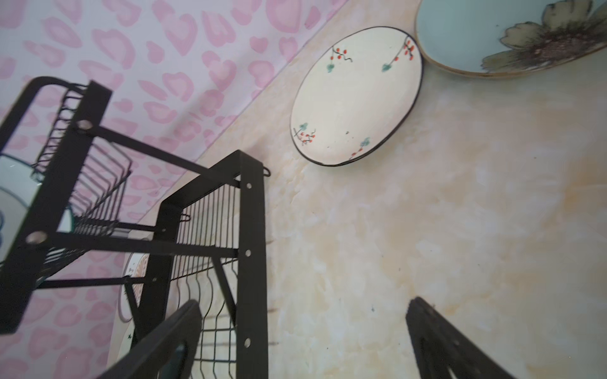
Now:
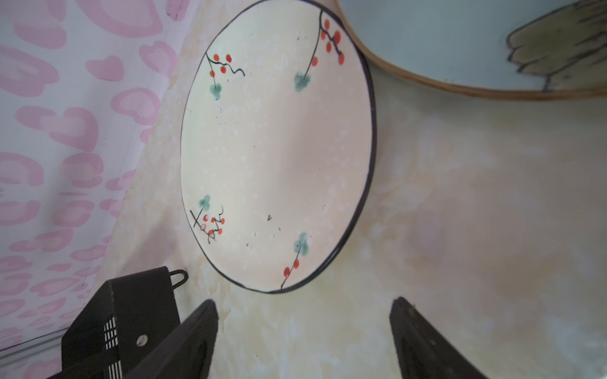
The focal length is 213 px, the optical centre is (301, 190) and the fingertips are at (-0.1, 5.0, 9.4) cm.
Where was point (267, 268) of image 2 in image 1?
[340, 155]
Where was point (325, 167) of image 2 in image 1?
[388, 108]
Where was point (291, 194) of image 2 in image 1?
[364, 122]
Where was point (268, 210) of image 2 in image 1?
[347, 129]
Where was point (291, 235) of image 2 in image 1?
[360, 139]
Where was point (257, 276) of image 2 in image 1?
[332, 159]
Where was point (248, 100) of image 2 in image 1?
[350, 74]
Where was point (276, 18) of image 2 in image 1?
[380, 36]
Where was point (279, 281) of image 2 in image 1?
[347, 158]
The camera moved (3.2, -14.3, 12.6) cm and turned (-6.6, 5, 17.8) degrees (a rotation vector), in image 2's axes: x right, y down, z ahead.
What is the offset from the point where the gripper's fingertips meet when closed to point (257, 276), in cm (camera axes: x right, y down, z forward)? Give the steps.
In image 1: (332, 159)
Lens distortion: small
Without the rotation = (332, 159) rotated by (6.6, -5, -17.8) degrees = (299, 129)
Parallax in y = 129 - 276 = -147 px
Pixels from centre = 129 - 190 = -61 px
Depth = (focal length * move down - pixels from centre * move ahead) / parallax = (213 * (-14.3) - (-61) * 12.6) / (-147) = (-3045.9 - (-768.6)) / (-147) = -2277.3 / (-147) = 15.5 cm
Right of the camera ≈ -3.3 cm
Down from the camera ≈ 5.9 cm
Offset = (right, down, depth) - fingertips = (-3.3, 5.9, 15.5) - (-0.1, 5.0, 9.4) = (-3.2, 0.9, 6.1) cm
If I closed now, would that point be between the fingertips? no
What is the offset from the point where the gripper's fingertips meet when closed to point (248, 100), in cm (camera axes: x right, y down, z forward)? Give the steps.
In image 1: (350, 74)
Lens distortion: small, but non-square pixels can throw off triangulation
Depth by eye ≈ 18.3 cm
Right of the camera ≈ -4.6 cm
Down from the camera ≈ -7.3 cm
Offset = (right, down, depth) - fingertips = (-4.6, -7.3, 18.3) - (-0.1, 5.0, 9.4) = (-4.5, -12.3, 8.9) cm
If I closed now, would that point be between the fingertips? no
